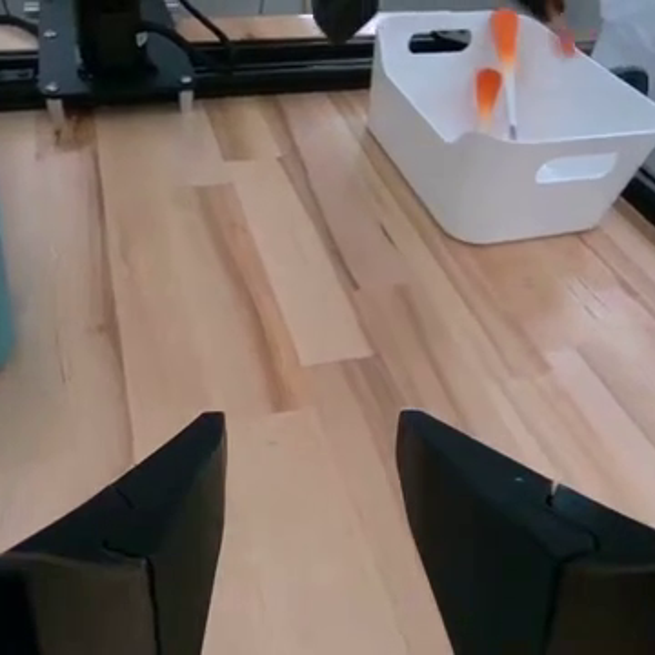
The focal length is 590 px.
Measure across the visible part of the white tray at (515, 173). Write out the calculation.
True size: about 21.9 cm
Edges: (377, 36), (608, 210)
Size in the image = sqrt((608 - 377)^2 + (210 - 36)^2) = 289 px
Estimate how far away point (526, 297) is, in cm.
36.9
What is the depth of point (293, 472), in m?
0.275
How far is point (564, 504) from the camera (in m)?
0.070
